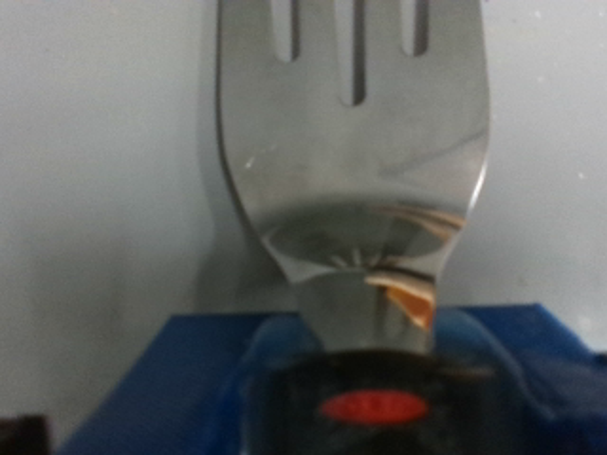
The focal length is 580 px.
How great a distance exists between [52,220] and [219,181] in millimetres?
31

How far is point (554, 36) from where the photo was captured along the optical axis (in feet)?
0.347

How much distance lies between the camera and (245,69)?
10.1 cm

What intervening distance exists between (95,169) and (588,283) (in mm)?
92

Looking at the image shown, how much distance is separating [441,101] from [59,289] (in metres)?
0.076

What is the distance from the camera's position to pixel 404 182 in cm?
9.9

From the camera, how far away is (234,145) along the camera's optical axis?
10.0 centimetres

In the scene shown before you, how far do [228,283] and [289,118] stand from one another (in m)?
0.032

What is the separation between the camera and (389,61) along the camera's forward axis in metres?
0.100

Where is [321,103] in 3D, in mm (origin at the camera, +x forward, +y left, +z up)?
(100, -1, 21)

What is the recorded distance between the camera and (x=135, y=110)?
0.106m

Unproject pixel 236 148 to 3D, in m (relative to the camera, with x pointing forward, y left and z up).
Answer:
(0.100, 0.013, 0.013)

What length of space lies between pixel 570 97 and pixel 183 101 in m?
0.070

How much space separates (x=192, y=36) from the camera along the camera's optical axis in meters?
0.107

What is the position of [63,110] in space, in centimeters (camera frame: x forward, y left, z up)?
(10.6, 4.5, 2.1)

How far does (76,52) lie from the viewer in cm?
10.7

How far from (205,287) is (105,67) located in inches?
1.74

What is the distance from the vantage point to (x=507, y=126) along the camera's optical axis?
10.6cm
